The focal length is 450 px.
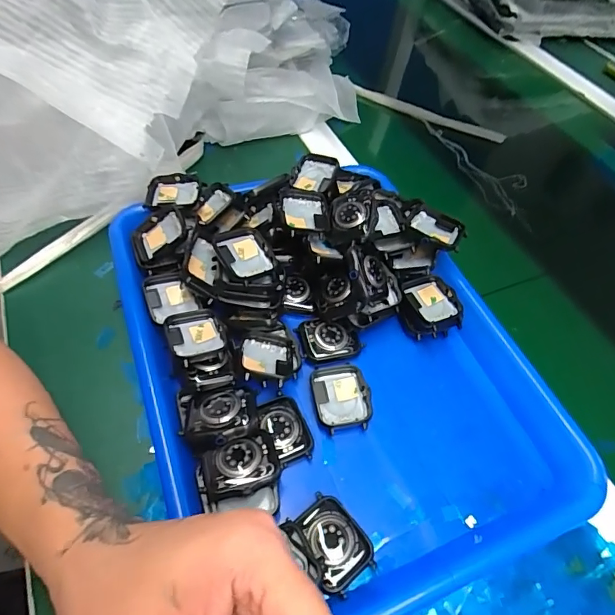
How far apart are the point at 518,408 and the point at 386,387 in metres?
0.090

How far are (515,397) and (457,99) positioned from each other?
695 millimetres

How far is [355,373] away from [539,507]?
136 millimetres

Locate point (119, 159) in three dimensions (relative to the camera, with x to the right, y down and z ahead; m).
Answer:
(-0.144, -0.114, 0.347)

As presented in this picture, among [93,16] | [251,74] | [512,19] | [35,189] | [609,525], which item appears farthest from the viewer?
[512,19]

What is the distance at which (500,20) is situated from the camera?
68.3 centimetres

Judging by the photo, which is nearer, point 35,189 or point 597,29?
point 35,189

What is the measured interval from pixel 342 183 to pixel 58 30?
0.243 meters

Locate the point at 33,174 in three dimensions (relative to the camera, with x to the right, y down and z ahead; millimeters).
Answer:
(-228, -111, 376)

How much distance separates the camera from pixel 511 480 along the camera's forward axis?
0.925 feet

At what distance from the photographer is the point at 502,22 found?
0.684 m

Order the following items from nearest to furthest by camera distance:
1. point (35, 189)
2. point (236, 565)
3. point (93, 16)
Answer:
point (236, 565), point (93, 16), point (35, 189)

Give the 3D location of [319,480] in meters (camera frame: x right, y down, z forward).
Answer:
(0.008, 0.108, 0.278)

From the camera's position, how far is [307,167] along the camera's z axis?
1.329 feet

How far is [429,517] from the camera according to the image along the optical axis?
271 millimetres

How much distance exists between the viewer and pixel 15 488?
0.669ft

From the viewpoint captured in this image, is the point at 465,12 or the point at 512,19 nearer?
the point at 512,19

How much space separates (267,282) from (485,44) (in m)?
0.671

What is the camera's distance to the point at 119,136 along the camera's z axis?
0.334 m

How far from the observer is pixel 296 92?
45.4cm

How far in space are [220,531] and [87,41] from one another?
34.9cm

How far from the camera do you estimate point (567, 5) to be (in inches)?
25.55

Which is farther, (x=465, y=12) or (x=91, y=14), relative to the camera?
(x=465, y=12)
